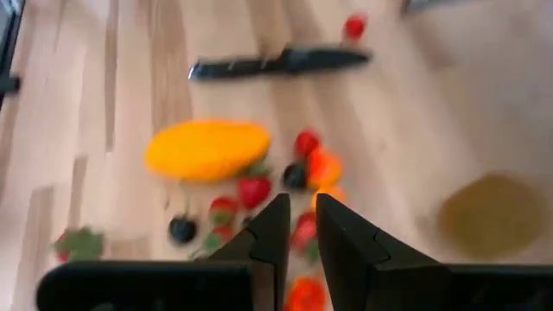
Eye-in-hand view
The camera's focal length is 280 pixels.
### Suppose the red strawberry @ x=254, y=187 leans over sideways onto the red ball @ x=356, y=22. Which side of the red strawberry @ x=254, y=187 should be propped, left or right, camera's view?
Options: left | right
right

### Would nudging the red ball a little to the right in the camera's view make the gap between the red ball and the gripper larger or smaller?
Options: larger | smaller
larger

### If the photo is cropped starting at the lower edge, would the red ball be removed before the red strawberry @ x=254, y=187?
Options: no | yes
no

